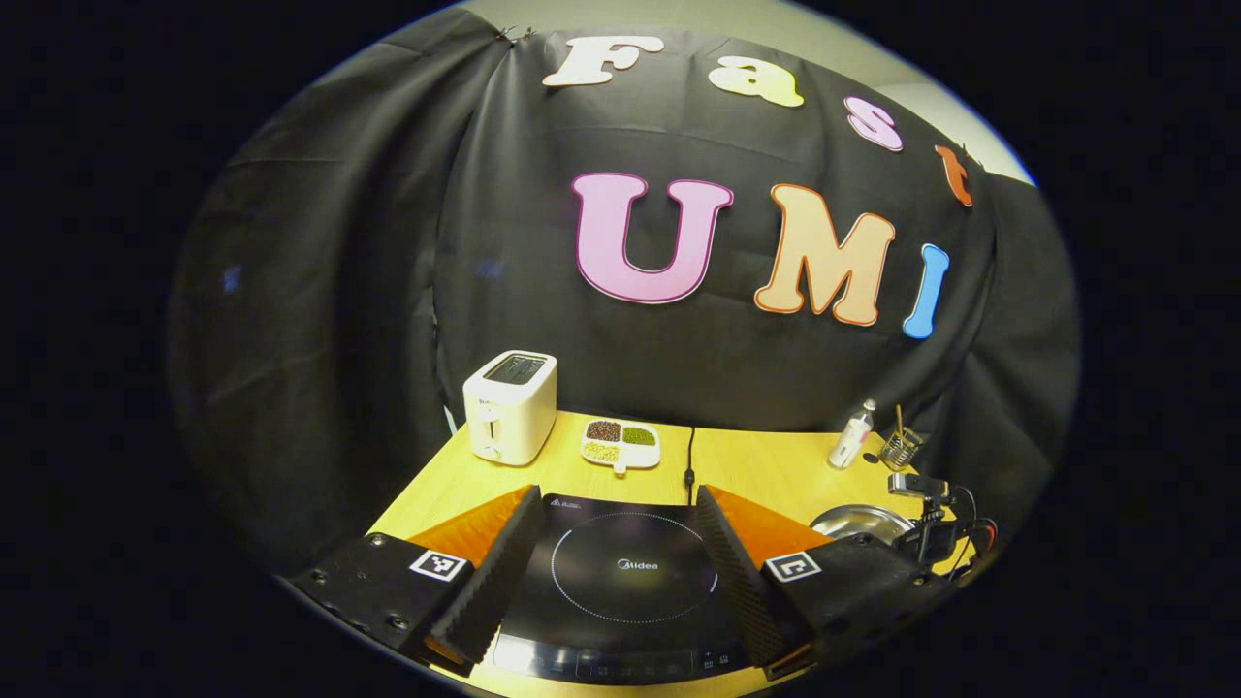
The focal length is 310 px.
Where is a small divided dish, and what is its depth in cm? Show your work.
Location: (618, 442)
Opposite edges: (582, 441), (659, 453)
Span in pixels = √((659 - 582)² + (453 - 441)²) = 78 px
True span ≈ 15.7 cm
Distance from the camera = focal length · true span / span in pixels = 310 · 15.7 / 78 = 62.4 cm
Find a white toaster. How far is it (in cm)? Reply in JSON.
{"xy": [510, 386], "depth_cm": 49.4}
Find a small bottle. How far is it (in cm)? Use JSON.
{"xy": [859, 425], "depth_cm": 50.2}
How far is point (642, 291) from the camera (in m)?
0.620
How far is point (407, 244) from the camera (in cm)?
54.4
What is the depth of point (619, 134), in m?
0.503
